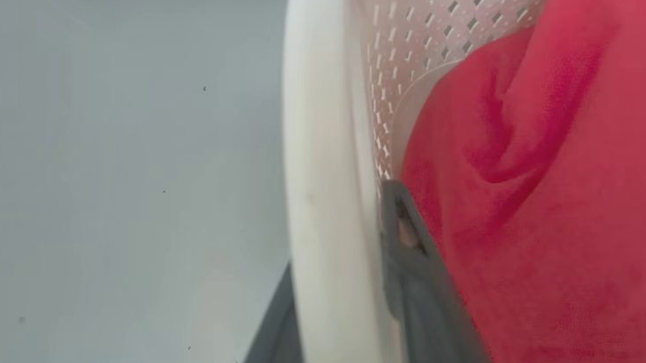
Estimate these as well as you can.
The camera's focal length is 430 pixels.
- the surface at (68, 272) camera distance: 253 mm
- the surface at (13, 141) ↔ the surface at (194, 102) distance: 115 mm
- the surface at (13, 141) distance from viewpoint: 266 mm
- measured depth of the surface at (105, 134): 257 mm
